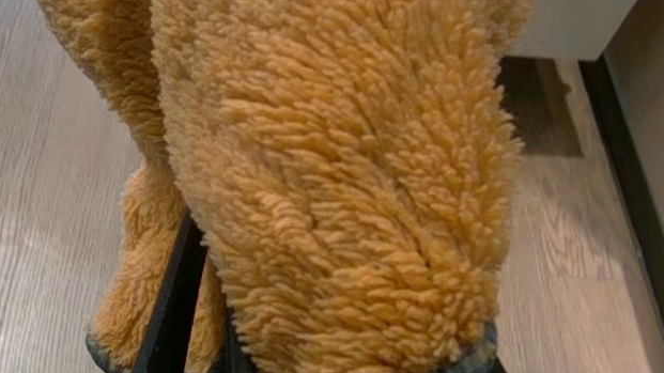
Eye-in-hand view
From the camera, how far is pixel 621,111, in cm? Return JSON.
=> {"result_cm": 97.2}
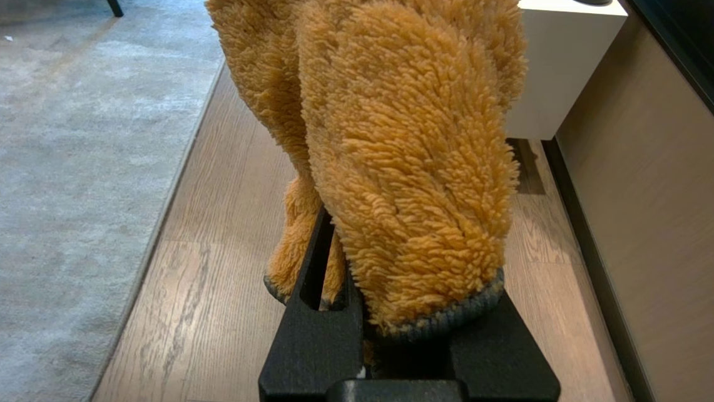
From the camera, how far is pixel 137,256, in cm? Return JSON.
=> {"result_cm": 80.1}
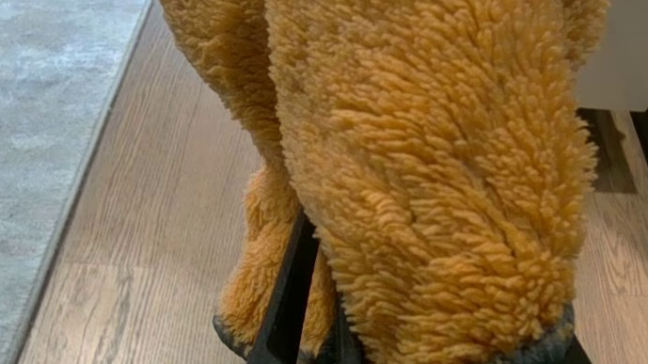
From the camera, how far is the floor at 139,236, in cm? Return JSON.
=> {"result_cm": 87.9}
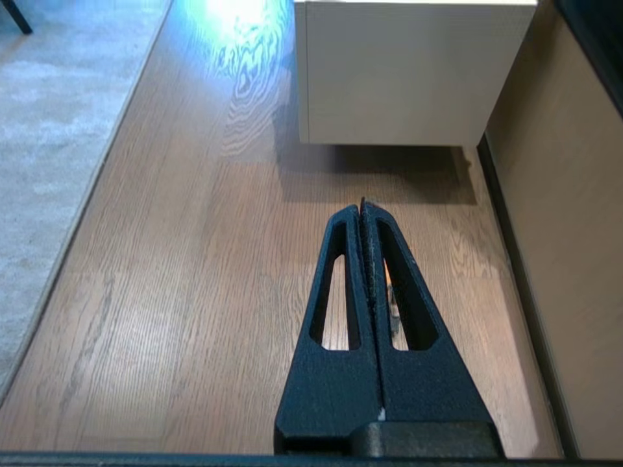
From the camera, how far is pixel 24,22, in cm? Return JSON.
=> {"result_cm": 128.7}
